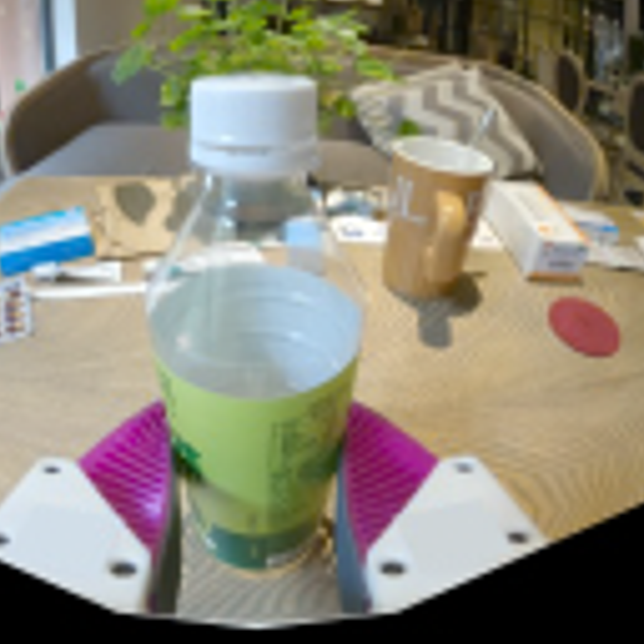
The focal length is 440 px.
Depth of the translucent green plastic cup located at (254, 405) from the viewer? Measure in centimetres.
Depth: 9.7 centimetres.
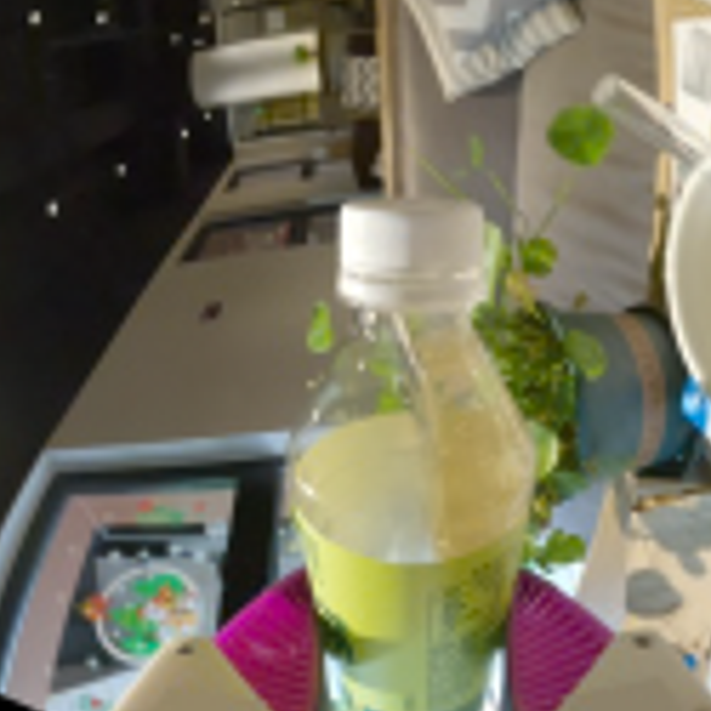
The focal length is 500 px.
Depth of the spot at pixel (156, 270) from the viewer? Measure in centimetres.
Depth: 348.2 centimetres.
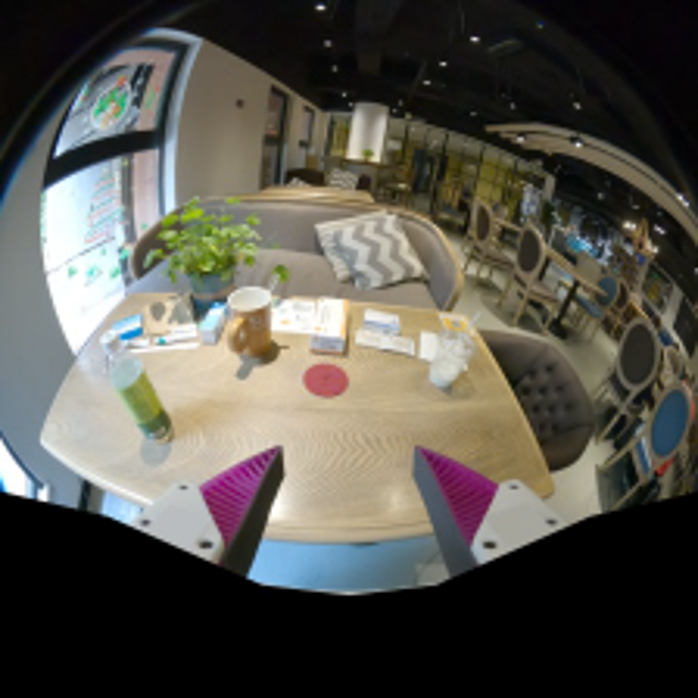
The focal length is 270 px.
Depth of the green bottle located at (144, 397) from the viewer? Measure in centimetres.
Depth: 31.0 centimetres.
